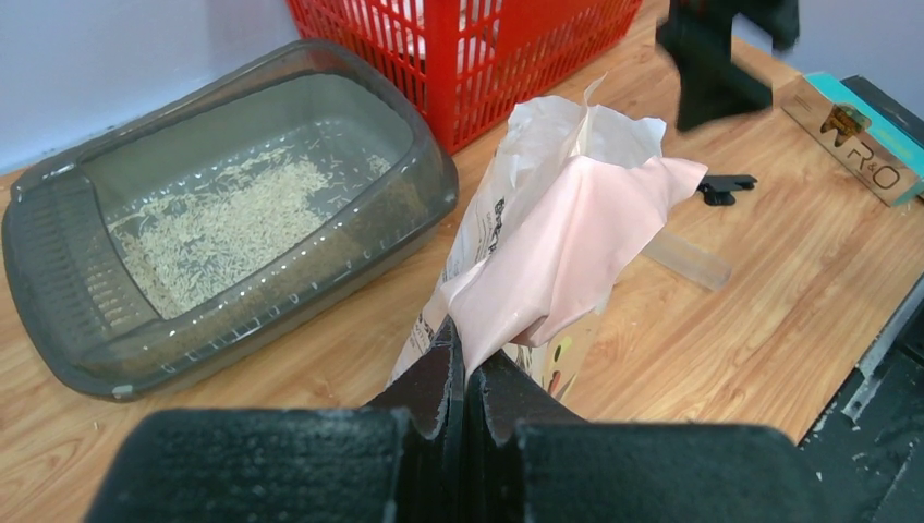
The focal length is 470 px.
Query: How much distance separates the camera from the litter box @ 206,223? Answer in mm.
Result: 473 millimetres.
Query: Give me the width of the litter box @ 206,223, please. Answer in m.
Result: 0.333 metres.
